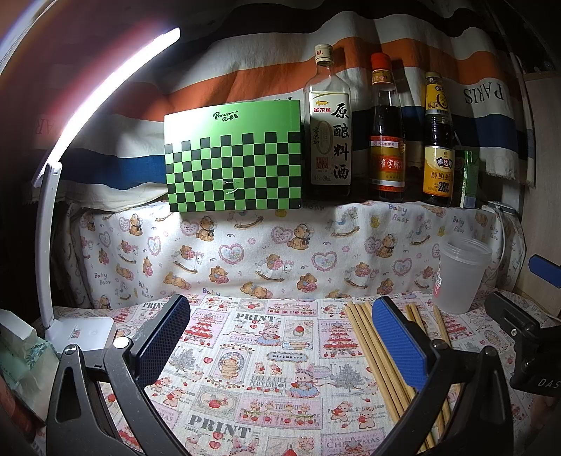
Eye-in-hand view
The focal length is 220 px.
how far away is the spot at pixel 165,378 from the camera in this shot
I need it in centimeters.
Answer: 15.9 cm
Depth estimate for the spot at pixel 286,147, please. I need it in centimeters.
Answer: 22.9 cm
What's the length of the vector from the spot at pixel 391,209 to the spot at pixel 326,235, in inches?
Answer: 4.0 in
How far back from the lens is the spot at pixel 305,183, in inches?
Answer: 11.8 in
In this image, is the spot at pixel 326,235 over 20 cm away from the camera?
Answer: yep
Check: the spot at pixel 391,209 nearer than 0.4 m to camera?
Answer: yep
